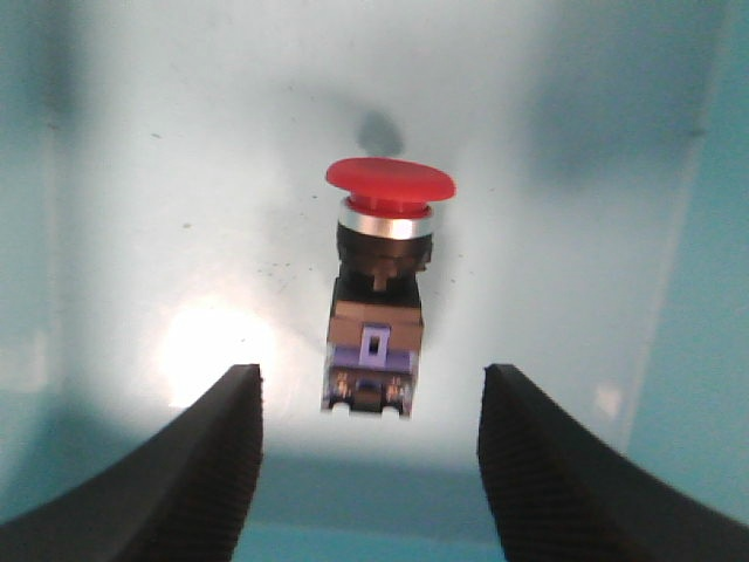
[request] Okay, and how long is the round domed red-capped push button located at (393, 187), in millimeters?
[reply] It measures roughly 35 mm.
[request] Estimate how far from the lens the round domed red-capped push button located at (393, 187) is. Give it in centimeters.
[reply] The camera is 15.5 cm from the round domed red-capped push button located at (393, 187).
